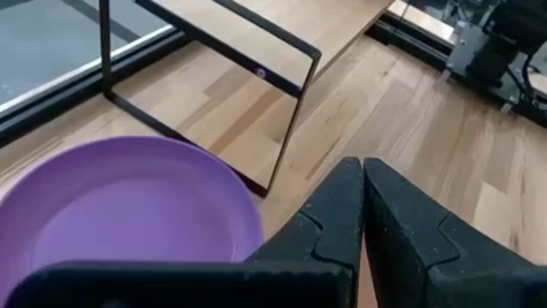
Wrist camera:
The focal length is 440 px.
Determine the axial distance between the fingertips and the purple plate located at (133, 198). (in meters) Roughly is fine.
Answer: 0.23 m
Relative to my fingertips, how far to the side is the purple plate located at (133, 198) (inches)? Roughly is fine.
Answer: left 7 in
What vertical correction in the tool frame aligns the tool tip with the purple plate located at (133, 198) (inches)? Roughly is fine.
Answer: down 6 in
